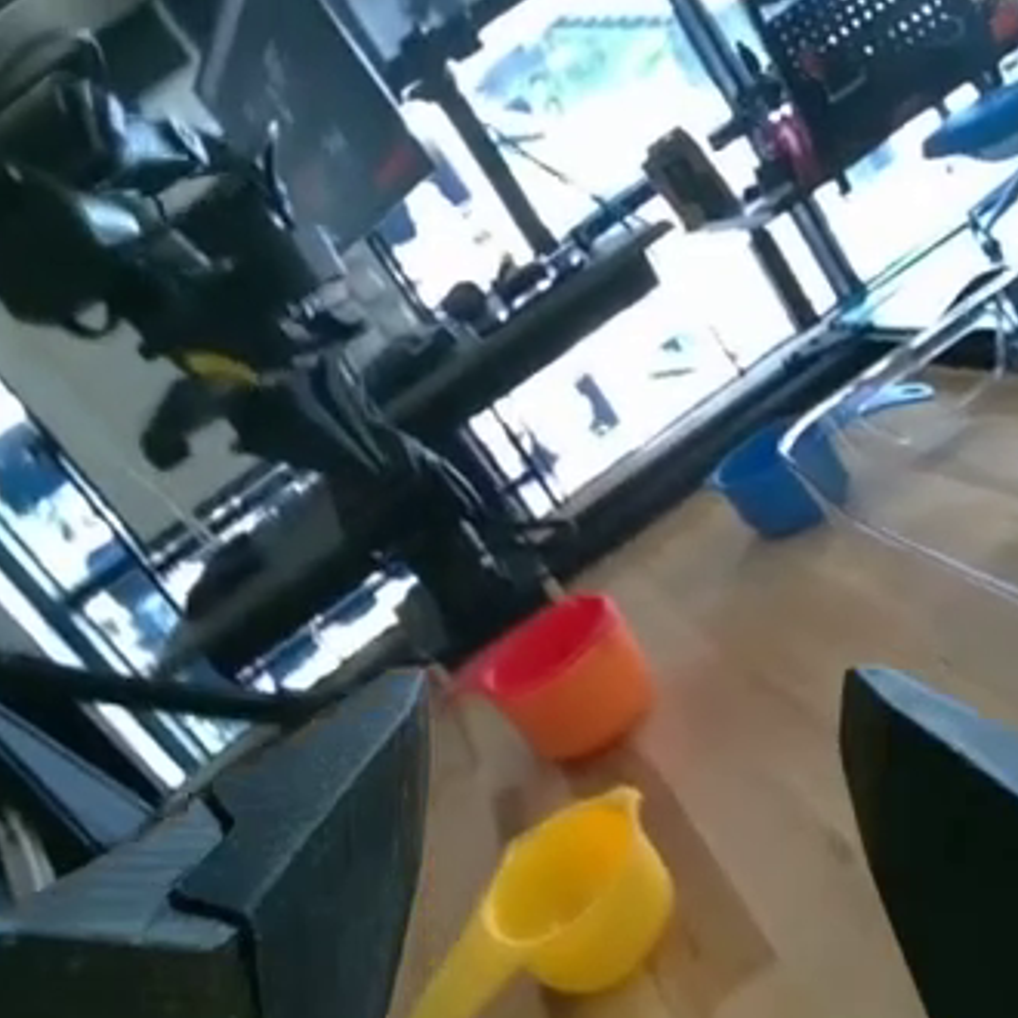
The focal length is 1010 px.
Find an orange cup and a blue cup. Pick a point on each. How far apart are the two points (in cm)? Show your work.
Orange cup: pixel (566, 674), depth: about 50.7 cm
Blue cup: pixel (757, 476), depth: about 65.5 cm
Offset across the image: about 16.7 cm
Depth offset = 65.5 - 50.7 = 14.8 cm
Distance = sqrt(offset across the image^2 + depth offset^2) = sqrt(16.7^2 + 14.8^2) = 22.3 cm
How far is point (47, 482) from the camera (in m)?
3.615
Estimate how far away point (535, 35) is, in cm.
318.9
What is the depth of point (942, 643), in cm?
43.6
